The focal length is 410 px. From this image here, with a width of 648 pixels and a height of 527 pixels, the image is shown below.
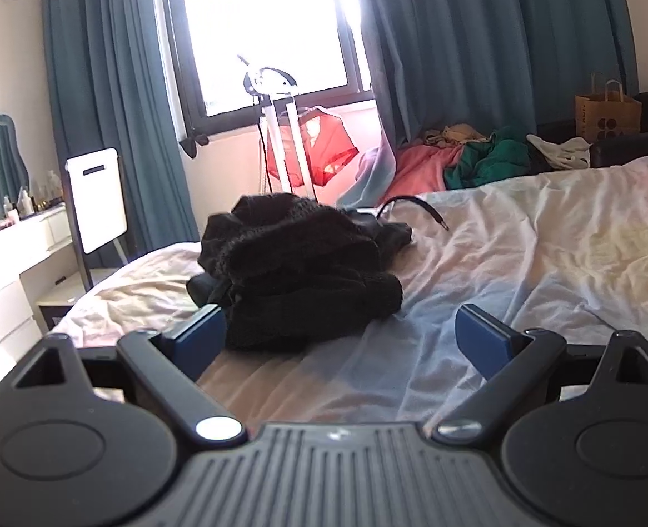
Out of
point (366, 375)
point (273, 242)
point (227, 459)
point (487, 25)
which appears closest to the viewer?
point (227, 459)

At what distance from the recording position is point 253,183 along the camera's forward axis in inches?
77.54

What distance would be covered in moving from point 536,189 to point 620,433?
0.835m

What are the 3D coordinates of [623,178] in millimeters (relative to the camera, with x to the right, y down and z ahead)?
(661, -169, 728)

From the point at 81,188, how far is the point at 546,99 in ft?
6.688

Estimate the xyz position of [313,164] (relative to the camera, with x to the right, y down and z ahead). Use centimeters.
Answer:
(-4.3, -38.4, 158.0)

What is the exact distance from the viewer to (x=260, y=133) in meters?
1.453

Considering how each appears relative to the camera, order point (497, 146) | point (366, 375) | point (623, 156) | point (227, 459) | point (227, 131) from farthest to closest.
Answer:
1. point (227, 131)
2. point (497, 146)
3. point (623, 156)
4. point (366, 375)
5. point (227, 459)

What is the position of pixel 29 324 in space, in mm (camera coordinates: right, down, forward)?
(-1077, 260, 1233)

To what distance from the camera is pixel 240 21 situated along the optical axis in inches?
72.55

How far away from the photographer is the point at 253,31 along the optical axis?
185.9 cm

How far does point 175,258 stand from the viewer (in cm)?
79.0

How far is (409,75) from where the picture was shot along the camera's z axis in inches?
62.51

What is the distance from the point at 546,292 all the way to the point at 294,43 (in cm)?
187.0

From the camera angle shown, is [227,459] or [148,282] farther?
[148,282]

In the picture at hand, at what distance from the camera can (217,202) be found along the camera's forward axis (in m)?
2.021

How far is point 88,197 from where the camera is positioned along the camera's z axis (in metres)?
1.374

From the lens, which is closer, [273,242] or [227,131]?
[273,242]

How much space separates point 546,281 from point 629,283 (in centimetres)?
12.3

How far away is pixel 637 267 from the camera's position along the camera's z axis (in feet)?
1.526

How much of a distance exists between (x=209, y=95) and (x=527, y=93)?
1588 mm

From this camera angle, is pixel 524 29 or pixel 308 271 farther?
pixel 524 29

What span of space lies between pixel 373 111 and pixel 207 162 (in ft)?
2.792
